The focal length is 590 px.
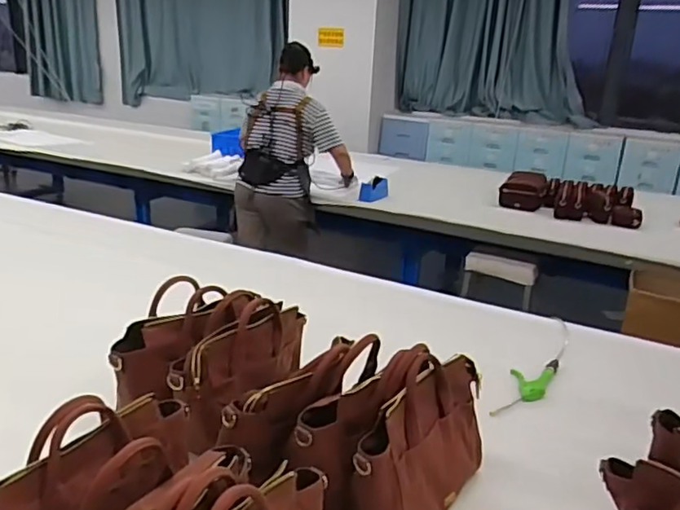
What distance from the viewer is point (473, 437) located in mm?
967

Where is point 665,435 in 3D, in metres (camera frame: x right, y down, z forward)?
(0.484, 0.268, 0.879)

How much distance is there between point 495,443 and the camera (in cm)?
106.3

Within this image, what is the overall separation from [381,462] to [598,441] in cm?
43.4

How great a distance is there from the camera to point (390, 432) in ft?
2.622

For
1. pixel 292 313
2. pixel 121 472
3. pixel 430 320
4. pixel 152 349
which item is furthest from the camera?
pixel 430 320

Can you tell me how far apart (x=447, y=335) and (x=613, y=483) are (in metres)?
0.804

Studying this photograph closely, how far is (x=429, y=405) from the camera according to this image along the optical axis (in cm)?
88.7

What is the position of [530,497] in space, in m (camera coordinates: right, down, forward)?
(0.288, 0.366, 0.895)

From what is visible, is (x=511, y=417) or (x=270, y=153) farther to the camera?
(x=270, y=153)

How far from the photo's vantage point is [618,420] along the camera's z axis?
3.445ft

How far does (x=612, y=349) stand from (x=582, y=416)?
297 millimetres

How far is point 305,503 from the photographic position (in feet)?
2.333

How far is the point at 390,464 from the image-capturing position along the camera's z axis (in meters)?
0.792

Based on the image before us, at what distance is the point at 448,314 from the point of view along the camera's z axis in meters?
1.630

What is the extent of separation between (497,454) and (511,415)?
0.153 m

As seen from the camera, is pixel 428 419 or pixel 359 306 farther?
pixel 359 306

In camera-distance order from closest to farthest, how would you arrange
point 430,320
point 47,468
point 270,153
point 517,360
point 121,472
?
1. point 47,468
2. point 121,472
3. point 517,360
4. point 430,320
5. point 270,153

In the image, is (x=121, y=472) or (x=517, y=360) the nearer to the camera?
(x=121, y=472)

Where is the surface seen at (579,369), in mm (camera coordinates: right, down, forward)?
(519, 249, 1285)

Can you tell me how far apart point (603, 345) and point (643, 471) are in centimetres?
66.3

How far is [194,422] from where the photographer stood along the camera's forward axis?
0.930 metres

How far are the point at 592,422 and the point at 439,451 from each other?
358 mm
